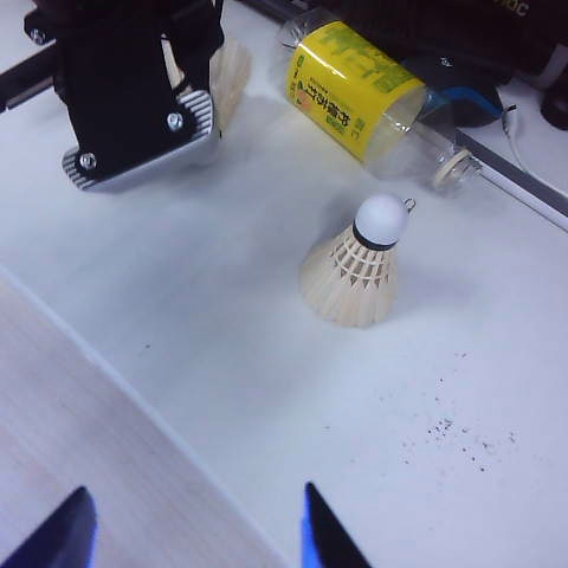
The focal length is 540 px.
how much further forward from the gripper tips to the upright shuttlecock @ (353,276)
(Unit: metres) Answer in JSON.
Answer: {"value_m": 0.204}
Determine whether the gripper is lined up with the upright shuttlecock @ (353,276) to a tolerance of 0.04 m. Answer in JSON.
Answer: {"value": false}
